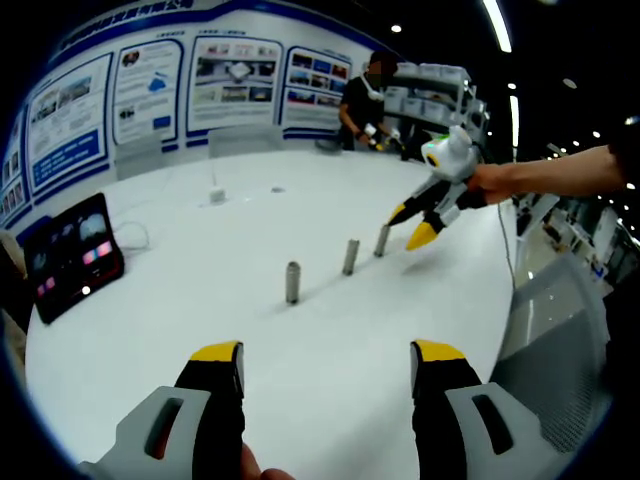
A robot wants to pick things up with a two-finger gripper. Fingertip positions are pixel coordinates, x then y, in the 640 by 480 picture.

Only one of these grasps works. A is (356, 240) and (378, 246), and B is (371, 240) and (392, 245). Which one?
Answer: B

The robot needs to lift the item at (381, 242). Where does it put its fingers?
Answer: [[364, 238], [398, 245]]

